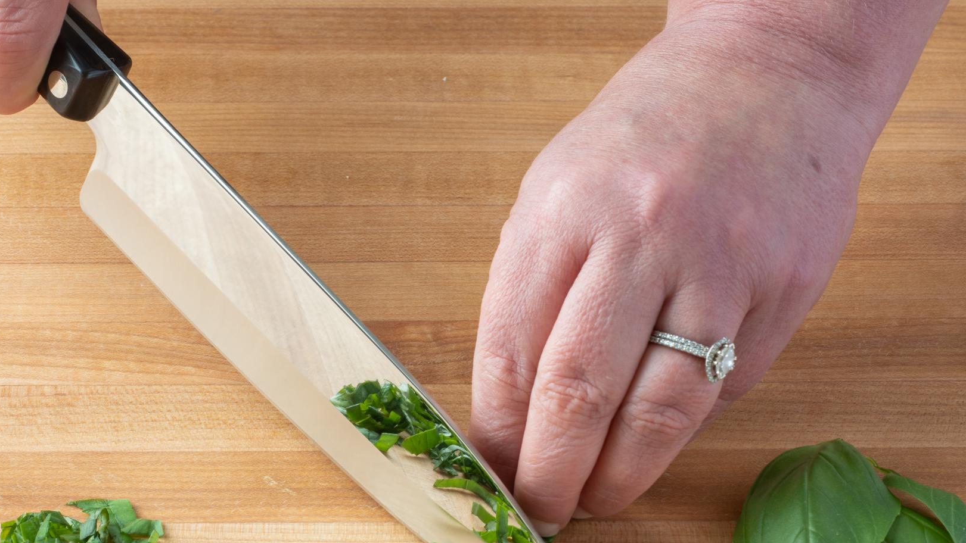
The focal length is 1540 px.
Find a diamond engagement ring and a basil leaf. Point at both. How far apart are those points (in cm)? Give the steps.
Diamond engagement ring: at (710, 353), depth: about 36.8 cm
Basil leaf: at (814, 534), depth: about 38.4 cm
Offset across the image: about 5.4 cm
Depth offset = 38.4 - 36.8 = 1.6 cm
Total distance = sqrt(offset across the image^2 + depth offset^2) = sqrt(5.4^2 + 1.6^2) = 5.6 cm
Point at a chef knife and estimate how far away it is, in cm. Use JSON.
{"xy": [267, 307], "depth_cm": 41.7}
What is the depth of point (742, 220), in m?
0.372
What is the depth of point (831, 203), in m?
0.386
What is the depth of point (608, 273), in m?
0.366
